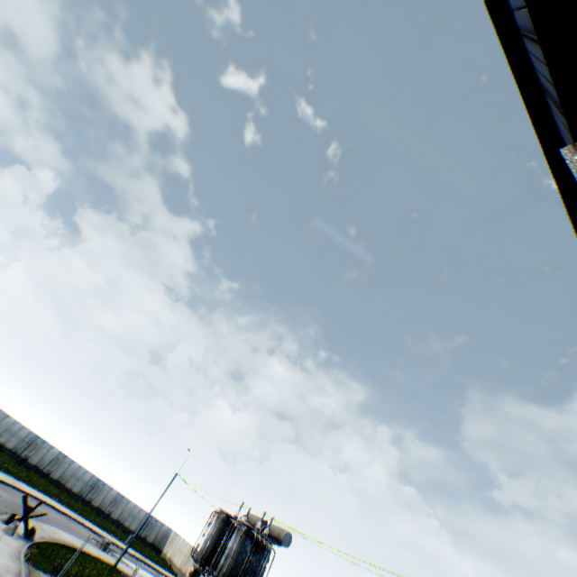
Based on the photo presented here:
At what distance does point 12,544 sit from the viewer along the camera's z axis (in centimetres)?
1603

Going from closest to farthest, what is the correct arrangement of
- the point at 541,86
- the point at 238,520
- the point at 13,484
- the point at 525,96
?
the point at 541,86 < the point at 525,96 < the point at 238,520 < the point at 13,484

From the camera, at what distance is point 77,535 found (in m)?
26.9

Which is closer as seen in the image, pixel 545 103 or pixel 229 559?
pixel 545 103

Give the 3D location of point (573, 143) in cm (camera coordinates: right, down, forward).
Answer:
(422, -214, 427)

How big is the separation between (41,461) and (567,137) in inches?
2363

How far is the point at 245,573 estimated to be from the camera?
15305 mm

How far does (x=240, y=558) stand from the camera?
623 inches

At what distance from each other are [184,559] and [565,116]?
198 feet

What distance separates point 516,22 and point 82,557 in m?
36.3

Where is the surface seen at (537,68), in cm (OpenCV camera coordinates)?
(525, -464, 607)

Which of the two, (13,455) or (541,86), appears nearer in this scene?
(541,86)

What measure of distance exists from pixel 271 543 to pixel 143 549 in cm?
3577

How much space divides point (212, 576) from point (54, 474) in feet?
133

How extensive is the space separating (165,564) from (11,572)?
37.3 m

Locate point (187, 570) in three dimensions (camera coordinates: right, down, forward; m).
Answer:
(-14.34, 39.83, 40.78)

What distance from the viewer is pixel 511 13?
7.02 metres

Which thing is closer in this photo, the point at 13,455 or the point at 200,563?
the point at 200,563

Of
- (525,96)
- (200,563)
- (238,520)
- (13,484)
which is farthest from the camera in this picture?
(13,484)

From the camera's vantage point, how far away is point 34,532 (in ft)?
60.8

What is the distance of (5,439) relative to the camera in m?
39.0

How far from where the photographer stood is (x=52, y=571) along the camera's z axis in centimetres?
1634

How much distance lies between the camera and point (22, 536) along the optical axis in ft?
58.3
